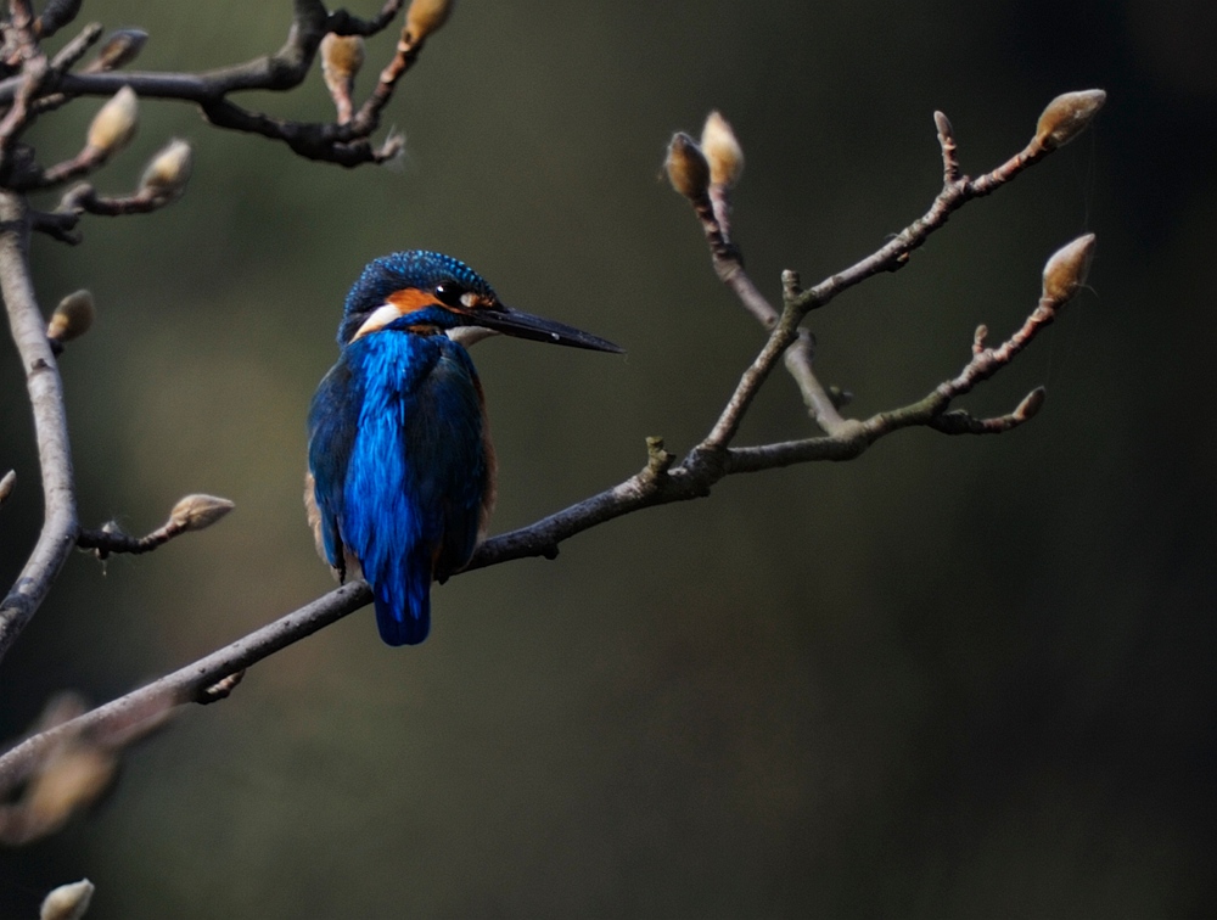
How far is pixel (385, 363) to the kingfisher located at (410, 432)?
~1.1 in
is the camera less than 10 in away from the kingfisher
no
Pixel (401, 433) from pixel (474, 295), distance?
~2.9 in
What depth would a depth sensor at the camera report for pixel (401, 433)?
~25.8 in
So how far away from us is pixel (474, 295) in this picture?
~28.0 in
